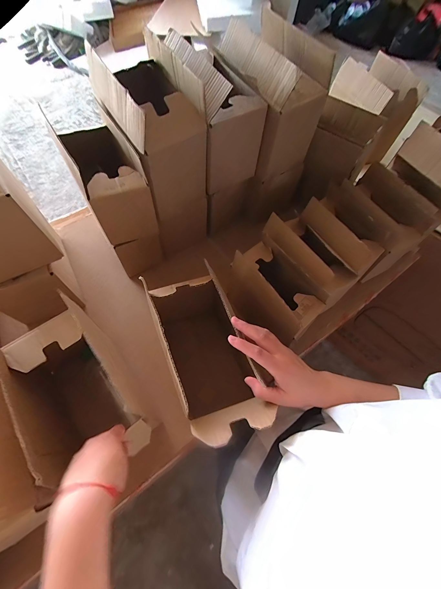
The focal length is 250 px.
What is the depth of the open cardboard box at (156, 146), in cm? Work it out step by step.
Endpoints: (86, 42), (178, 251)
True span ≈ 49.1 cm
Apparent span = √((178 - 86)² + (251 - 42)²) = 228 px
Depth = focal length · true span / apparent span = 250 · 49.1 / 228 = 53.8 cm
